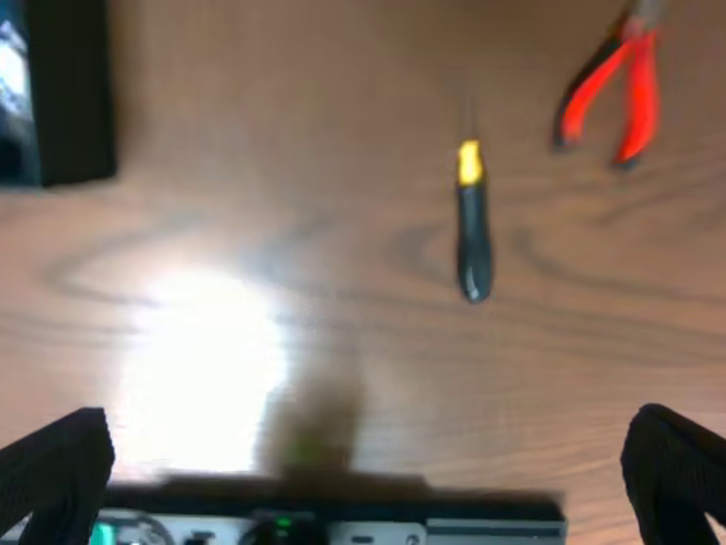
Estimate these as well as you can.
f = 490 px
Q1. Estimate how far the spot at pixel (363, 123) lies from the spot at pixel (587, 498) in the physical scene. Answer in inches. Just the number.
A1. 12.4

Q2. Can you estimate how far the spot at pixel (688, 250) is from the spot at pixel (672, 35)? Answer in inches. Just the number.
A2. 5.3

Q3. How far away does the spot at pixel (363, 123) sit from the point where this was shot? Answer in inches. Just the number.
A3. 11.9

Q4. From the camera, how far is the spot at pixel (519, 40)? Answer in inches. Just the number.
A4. 11.7

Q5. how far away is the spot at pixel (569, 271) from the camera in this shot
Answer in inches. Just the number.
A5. 13.0

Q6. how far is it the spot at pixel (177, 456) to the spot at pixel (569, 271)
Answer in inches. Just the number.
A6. 11.9

